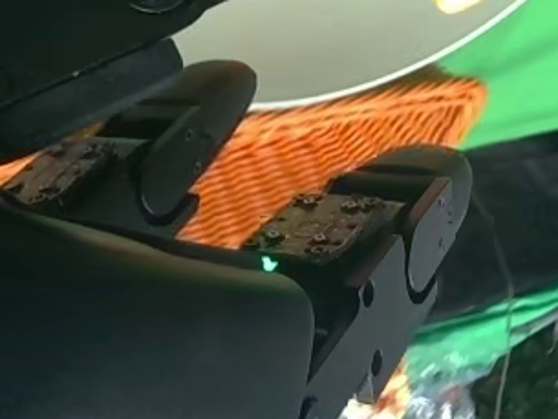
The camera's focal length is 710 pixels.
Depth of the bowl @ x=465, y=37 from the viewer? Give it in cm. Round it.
31
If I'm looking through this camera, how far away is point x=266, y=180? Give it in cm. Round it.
51
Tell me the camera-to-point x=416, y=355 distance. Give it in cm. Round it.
102
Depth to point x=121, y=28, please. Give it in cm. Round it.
8
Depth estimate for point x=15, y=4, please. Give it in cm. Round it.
7
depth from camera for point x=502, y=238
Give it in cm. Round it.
105
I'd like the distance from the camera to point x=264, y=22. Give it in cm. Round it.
31
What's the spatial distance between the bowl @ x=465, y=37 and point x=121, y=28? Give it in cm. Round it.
26
